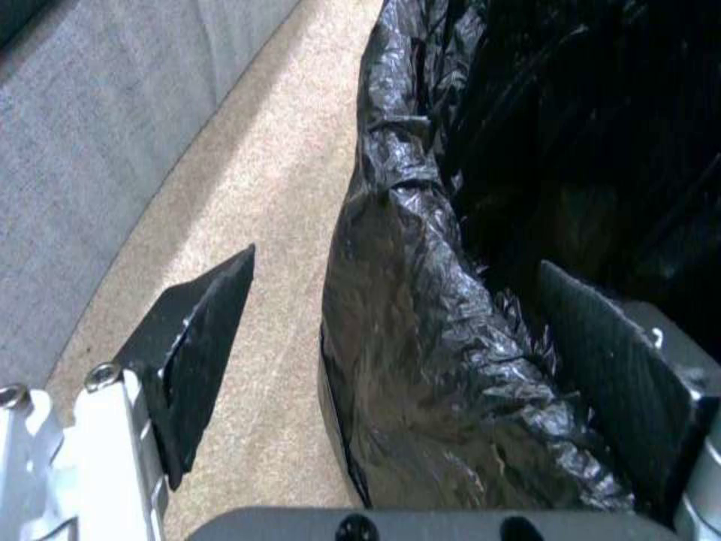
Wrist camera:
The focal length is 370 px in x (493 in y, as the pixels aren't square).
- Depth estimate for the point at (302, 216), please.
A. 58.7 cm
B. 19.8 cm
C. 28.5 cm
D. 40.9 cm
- D
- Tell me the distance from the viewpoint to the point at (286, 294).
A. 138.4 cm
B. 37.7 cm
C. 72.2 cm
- B
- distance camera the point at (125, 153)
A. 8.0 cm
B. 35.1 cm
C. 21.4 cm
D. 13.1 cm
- B
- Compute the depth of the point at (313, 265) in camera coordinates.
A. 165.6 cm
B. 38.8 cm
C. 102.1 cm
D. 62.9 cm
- B
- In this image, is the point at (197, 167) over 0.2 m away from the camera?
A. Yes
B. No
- A
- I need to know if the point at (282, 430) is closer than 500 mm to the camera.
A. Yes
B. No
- A
